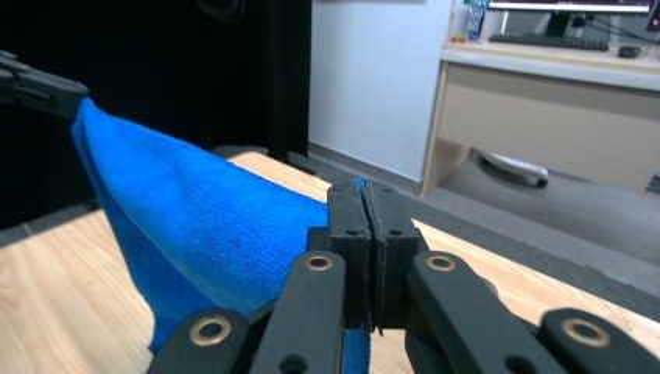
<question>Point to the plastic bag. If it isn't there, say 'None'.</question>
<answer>None</answer>
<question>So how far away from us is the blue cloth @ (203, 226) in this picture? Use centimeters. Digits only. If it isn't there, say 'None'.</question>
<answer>15</answer>
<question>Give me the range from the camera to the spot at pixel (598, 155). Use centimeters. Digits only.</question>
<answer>122</answer>
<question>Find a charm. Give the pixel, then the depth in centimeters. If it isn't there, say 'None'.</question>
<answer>None</answer>
